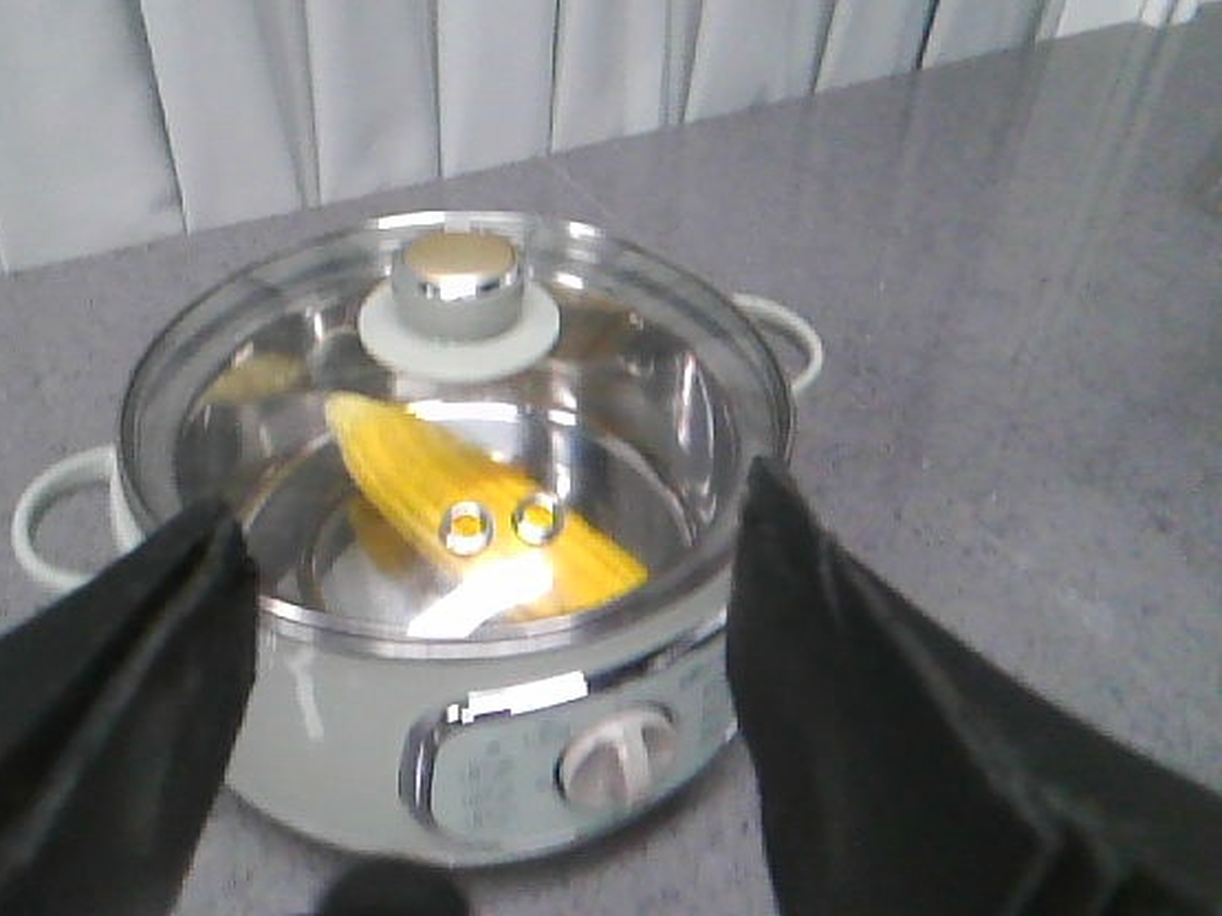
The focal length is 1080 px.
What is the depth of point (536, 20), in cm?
77.4
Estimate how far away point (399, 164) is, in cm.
79.7
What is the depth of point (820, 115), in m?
0.907
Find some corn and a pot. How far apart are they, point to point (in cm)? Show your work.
Corn: at (470, 509), depth ~ 40.1 cm
Pot: at (489, 683), depth ~ 30.2 cm
Difference across the image ~ 3.4 cm
Depth difference = 40.1 - 30.2 = 9.9 cm
Total distance = sqrt(difference across the image**2 + depth difference**2) = sqrt(3.4**2 + 9.9**2) = 10.5 cm
